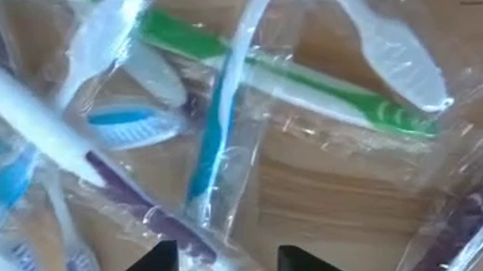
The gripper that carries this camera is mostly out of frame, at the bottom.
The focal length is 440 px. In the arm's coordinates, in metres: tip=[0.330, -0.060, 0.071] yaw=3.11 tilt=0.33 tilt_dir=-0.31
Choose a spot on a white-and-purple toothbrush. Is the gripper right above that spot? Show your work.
White-and-purple toothbrush: pixel (57, 140)
Where the gripper would land: (266, 196)
Offset right in the picture ≈ -0.063 m
Offset up in the picture ≈ 0.024 m
Picture right, in the arm's axes = (cos(yaw), sin(yaw)) = (cos(3.11), sin(3.11)) = (-1.000, 0.032)
Picture up, in the arm's axes = (-sin(yaw), cos(yaw)) = (-0.032, -1.000)
Move = offset right × picture right + offset up × picture up = -0.063 × (-1.000, 0.032) + 0.024 × (-0.032, -1.000) = (0.062, -0.026) m
Goal = tip + move = (0.330, -0.060) + (0.062, -0.026) = (0.392, -0.086) m
Distance to move = √(0.062² + (-0.026)²) = 0.067 m
Lined up (within 0.02 m)? 0.067 ≥ 0.02, so no
